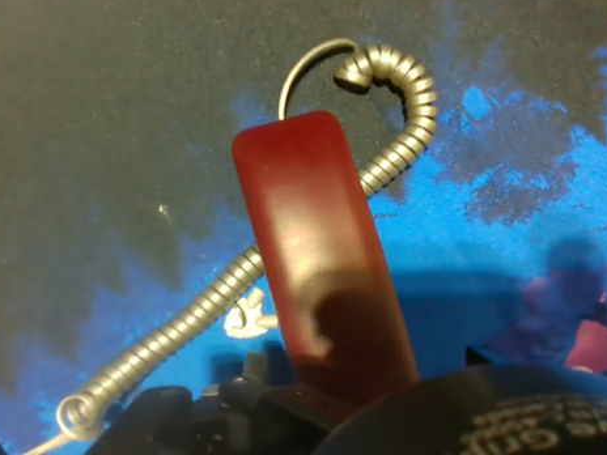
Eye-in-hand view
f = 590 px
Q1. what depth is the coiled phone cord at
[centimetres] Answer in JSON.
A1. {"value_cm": 22.8}

